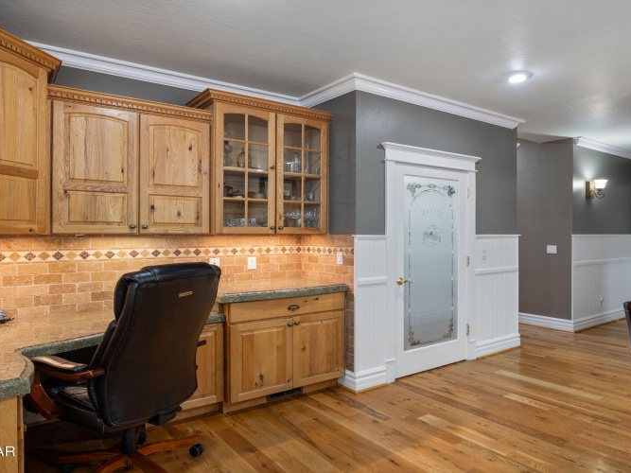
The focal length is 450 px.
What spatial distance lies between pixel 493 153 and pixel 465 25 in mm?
2263

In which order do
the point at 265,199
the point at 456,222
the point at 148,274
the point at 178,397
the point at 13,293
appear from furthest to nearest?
the point at 456,222 → the point at 265,199 → the point at 13,293 → the point at 178,397 → the point at 148,274

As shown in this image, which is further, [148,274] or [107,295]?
[107,295]

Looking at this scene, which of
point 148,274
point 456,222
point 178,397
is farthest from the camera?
point 456,222

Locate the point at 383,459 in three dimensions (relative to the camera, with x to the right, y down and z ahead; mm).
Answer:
(391, 1270, 2543)

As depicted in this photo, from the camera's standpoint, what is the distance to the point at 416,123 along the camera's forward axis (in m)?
4.05

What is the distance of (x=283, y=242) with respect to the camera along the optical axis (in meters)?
4.15

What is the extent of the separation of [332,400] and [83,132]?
256 centimetres

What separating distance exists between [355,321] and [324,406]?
0.69 metres

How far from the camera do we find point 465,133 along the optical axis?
175 inches

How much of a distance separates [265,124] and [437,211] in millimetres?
1776

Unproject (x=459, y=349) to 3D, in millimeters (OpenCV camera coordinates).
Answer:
(1433, 1125, 4407)

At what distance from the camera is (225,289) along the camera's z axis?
3454 millimetres

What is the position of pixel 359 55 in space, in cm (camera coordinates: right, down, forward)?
(32, -129, 318)

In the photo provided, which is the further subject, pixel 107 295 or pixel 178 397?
pixel 107 295

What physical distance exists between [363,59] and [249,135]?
104 cm

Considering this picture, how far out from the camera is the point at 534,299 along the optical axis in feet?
20.2

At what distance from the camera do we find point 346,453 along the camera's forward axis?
2.62m

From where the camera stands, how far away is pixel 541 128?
5259 mm

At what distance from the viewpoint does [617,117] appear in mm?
4736

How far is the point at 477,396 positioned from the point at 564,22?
269cm

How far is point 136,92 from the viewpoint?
345cm

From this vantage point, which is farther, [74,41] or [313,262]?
[313,262]
